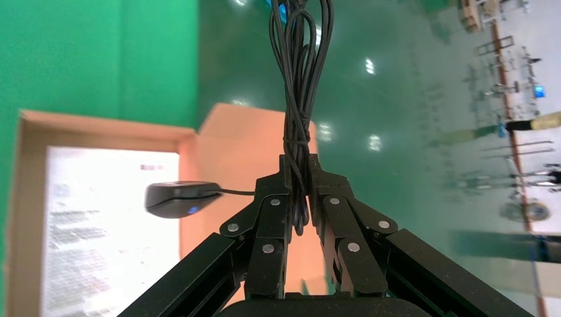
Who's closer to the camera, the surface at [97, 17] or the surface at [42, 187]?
The surface at [42, 187], it seems.
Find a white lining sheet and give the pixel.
[108, 233]
